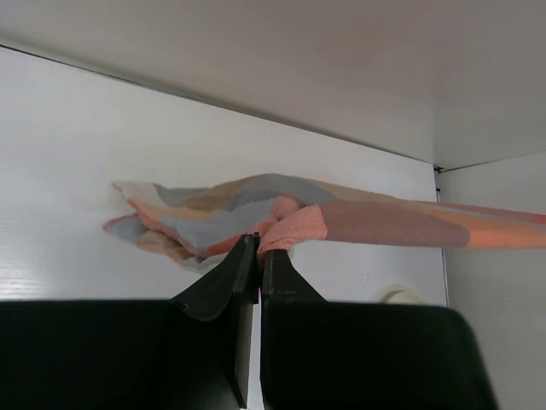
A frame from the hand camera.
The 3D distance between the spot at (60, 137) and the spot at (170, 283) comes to 23.5 centimeters.
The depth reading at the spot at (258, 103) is 55.8 centimeters.
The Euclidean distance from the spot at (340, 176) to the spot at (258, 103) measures 23.8 centimeters.
